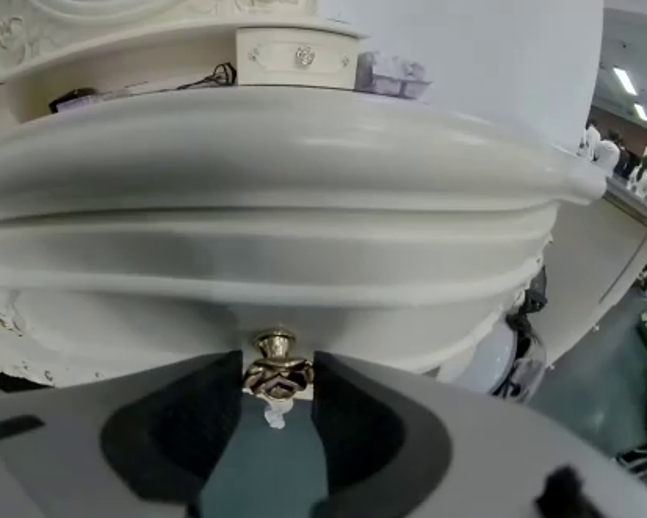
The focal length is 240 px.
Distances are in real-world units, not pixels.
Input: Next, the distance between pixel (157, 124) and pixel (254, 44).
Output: 295mm
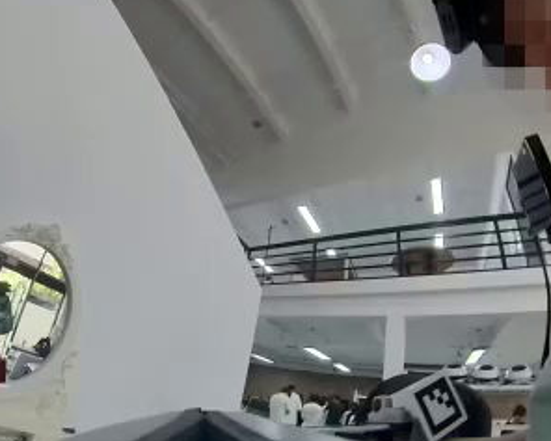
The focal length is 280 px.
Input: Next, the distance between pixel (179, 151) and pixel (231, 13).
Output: 4185mm
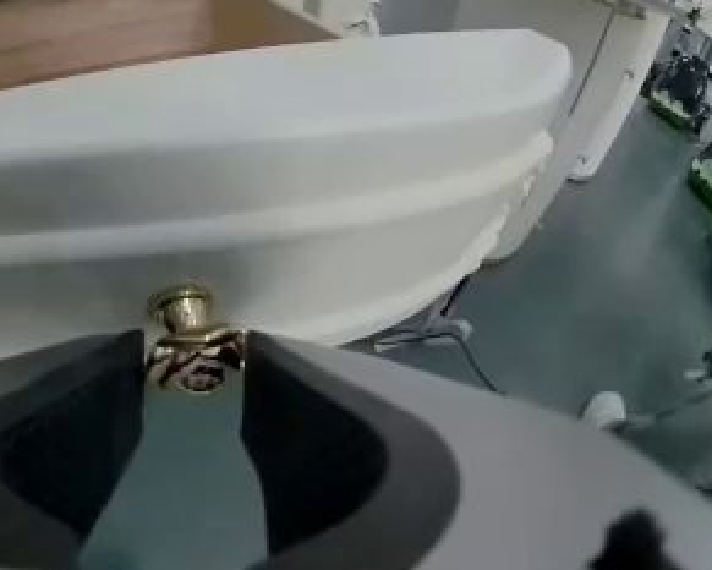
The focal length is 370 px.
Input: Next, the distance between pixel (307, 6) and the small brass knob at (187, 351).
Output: 332mm
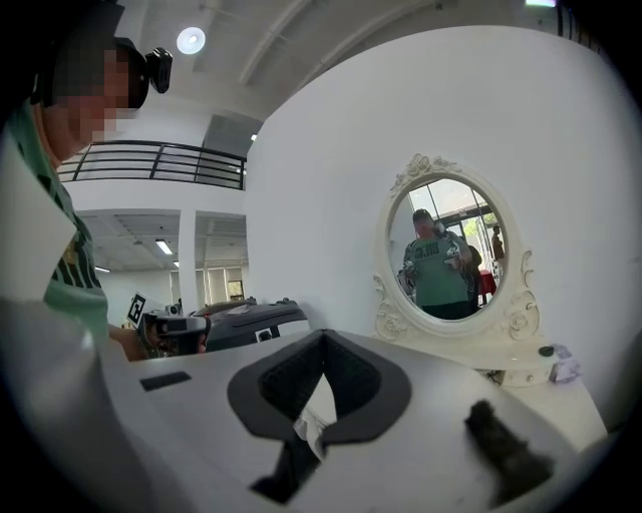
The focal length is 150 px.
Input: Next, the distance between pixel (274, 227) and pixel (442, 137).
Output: 1440mm
